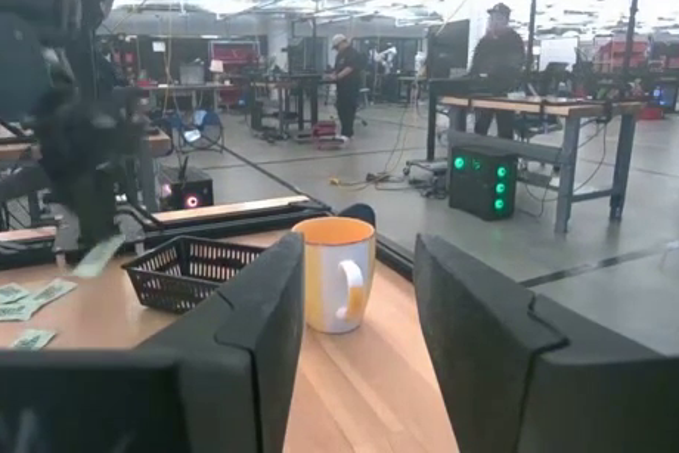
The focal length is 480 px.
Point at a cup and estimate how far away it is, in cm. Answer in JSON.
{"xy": [337, 273], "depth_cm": 46.0}
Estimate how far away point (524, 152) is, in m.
3.249
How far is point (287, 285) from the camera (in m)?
0.080
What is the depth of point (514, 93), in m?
3.393
